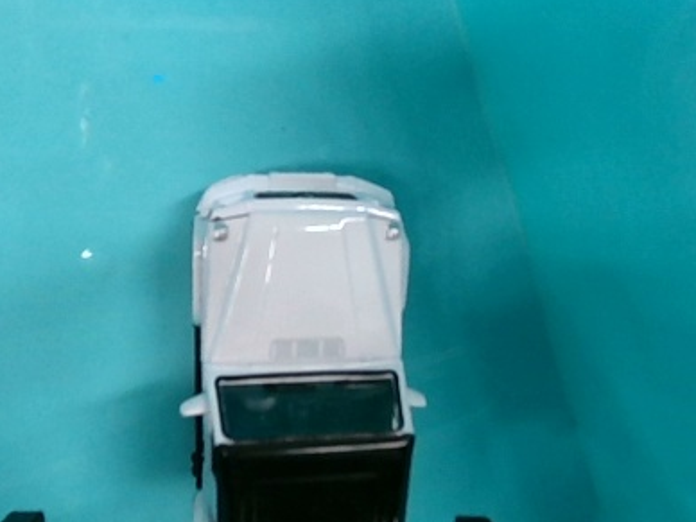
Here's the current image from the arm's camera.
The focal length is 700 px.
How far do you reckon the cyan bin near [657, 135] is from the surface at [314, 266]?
7.4 cm

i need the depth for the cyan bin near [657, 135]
12.8 cm

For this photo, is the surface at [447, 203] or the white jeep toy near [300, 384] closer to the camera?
the white jeep toy near [300, 384]

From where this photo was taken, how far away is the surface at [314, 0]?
17.0 cm

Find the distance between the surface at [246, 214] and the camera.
15.7 cm

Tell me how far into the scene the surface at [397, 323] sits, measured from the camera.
16.6 cm

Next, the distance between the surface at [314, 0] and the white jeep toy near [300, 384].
9.2 cm

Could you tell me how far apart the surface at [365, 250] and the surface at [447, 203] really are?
4.0 cm

